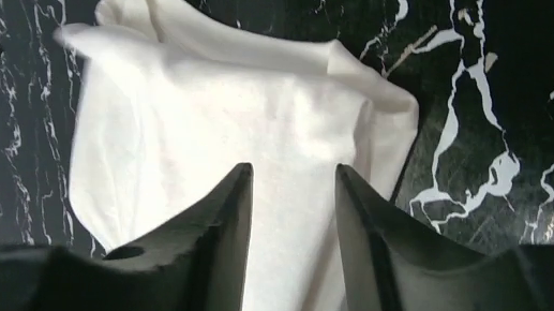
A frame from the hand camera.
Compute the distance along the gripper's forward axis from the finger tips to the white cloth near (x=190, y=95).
Estimated 0.07m.
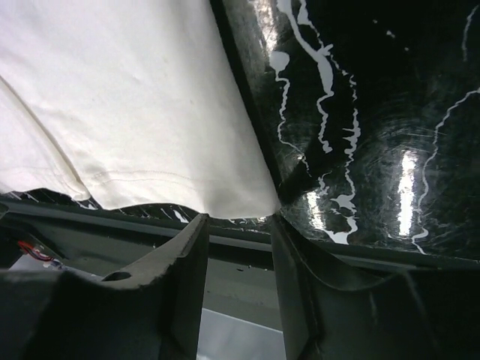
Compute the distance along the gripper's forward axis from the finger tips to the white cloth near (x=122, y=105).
Estimated 0.03m.
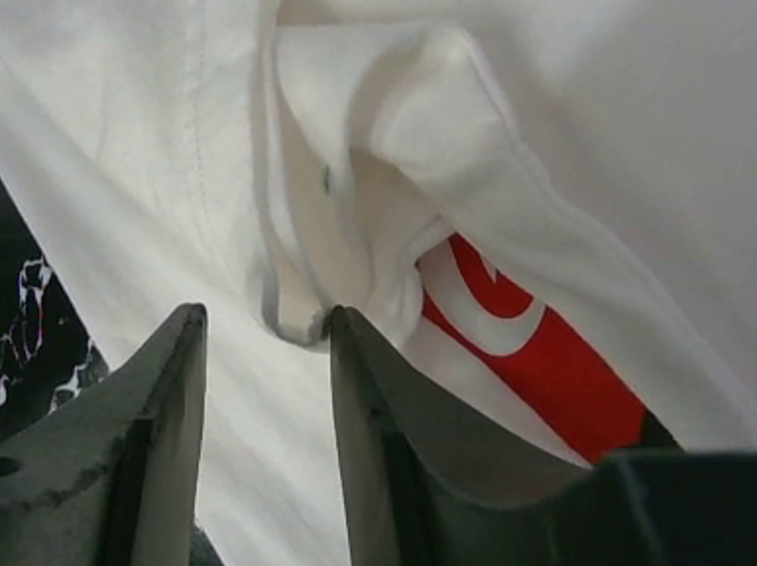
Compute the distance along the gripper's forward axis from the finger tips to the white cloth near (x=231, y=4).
Estimated 0.07m.
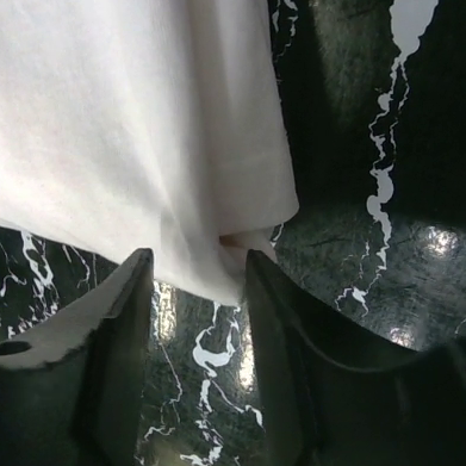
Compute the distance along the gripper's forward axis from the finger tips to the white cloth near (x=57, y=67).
Estimated 0.05m.
